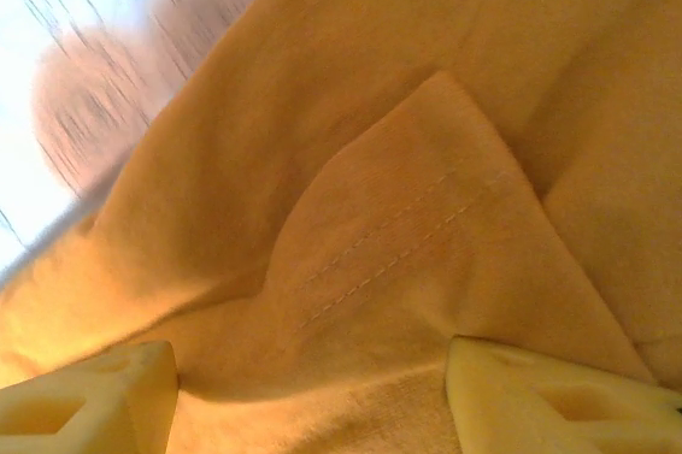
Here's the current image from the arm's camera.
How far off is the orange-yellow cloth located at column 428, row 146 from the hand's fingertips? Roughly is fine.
Roughly 0.05 metres.
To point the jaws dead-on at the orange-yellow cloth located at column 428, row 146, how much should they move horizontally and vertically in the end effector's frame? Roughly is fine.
Right: 0.02 metres and up: 0.04 metres.
